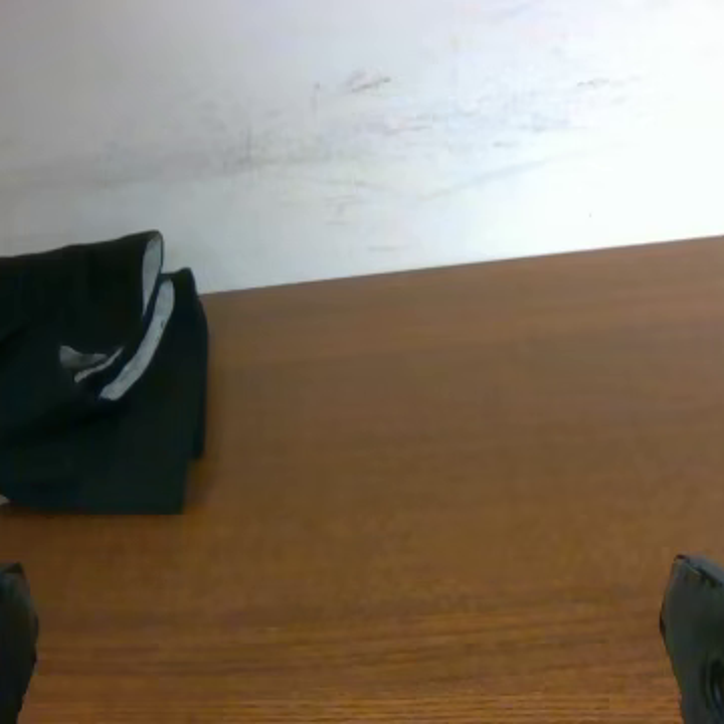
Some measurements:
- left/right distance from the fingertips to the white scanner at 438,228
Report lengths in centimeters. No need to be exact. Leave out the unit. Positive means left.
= White scanner not found
